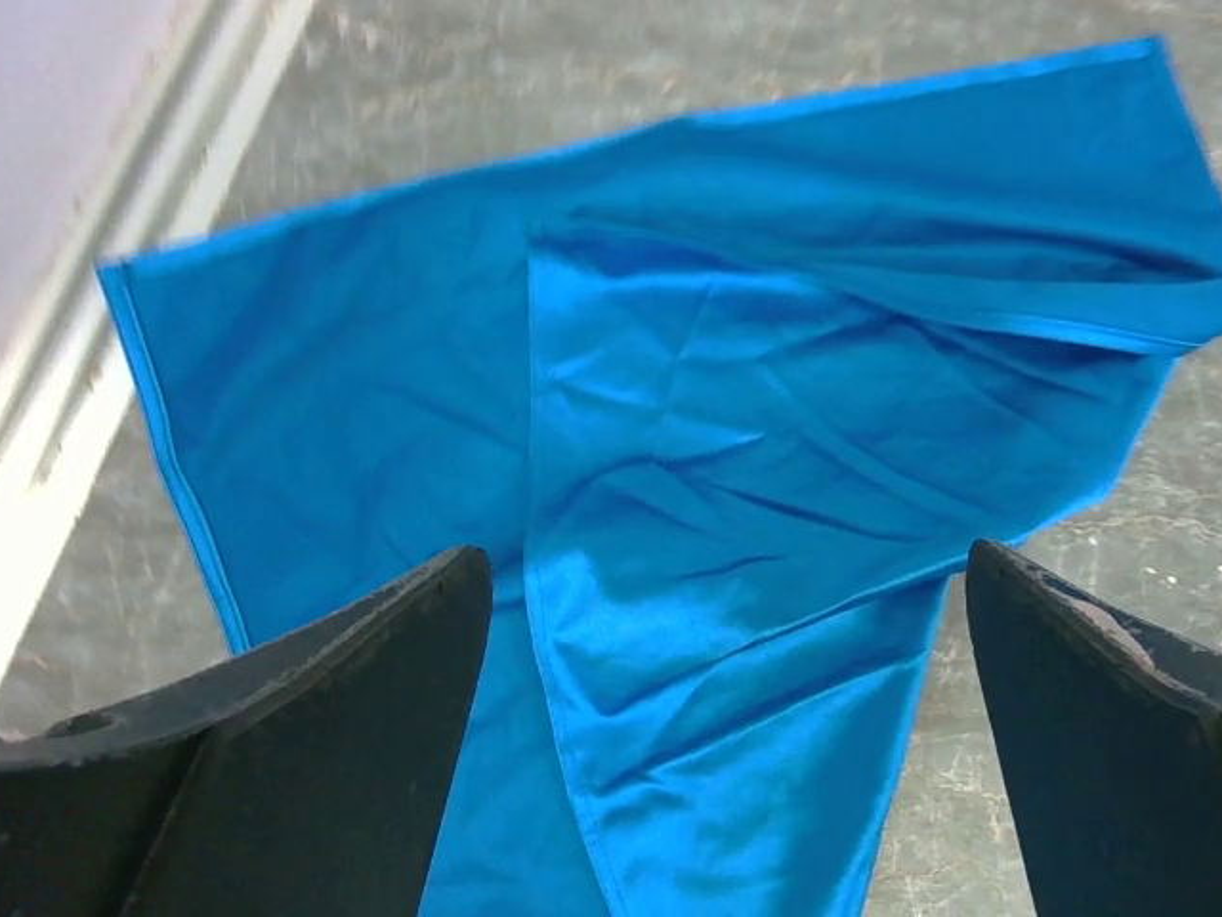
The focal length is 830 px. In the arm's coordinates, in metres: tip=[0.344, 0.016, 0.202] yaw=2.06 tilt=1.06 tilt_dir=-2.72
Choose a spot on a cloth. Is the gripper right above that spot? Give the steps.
Cloth: at (713, 358)
Where the gripper would land: (670, 589)
Gap right in the picture ≈ 0.017 m
Gap up in the picture ≈ 0.095 m
Picture right, in the arm's axes = (cos(yaw), sin(yaw)) = (cos(2.06), sin(2.06)) = (-0.470, 0.883)
Picture up, in the arm's axes = (-sin(yaw), cos(yaw)) = (-0.883, -0.470)
Move = gap right × picture right + gap up × picture up = 0.017 × (-0.470, 0.883) + 0.095 × (-0.883, -0.470) = (-0.092, -0.030) m
Target = tip + move = (0.344, 0.016) + (-0.092, -0.030) = (0.252, -0.014) m
Length of the move = √((-0.092)² + (-0.030)²) = 0.097 m
Lined up (within 0.02 m)? 0.097 ≥ 0.02, so no
